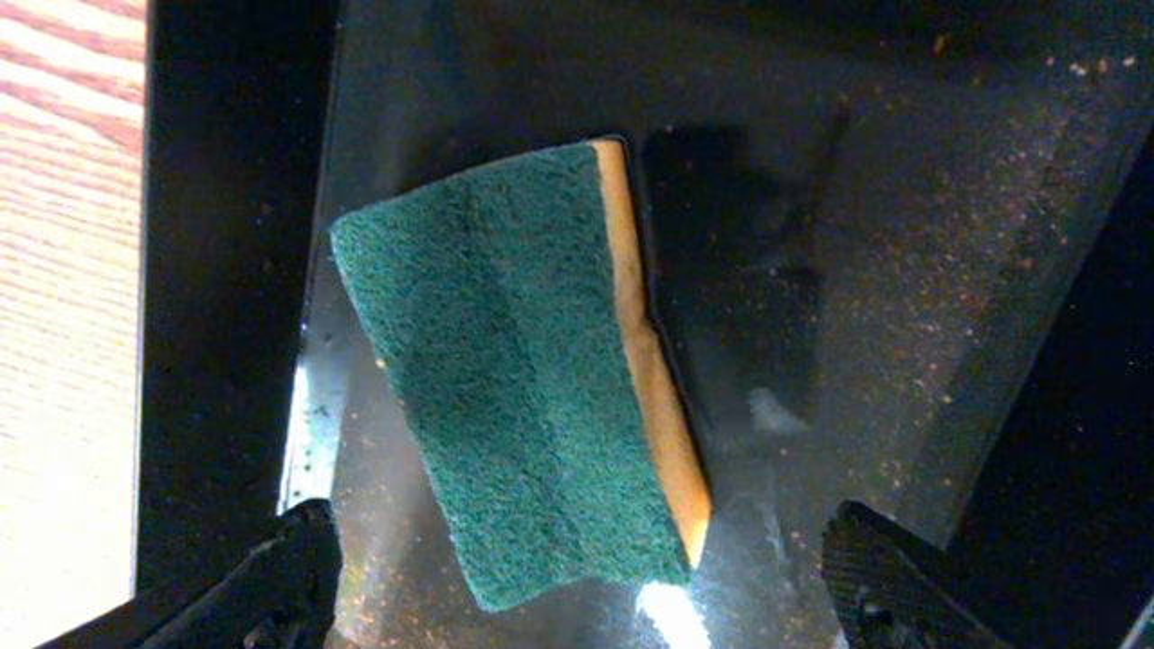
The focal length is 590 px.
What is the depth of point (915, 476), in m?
0.14
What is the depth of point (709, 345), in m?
0.14
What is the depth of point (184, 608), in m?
0.06
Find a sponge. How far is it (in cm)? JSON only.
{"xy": [491, 262], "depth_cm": 10.7}
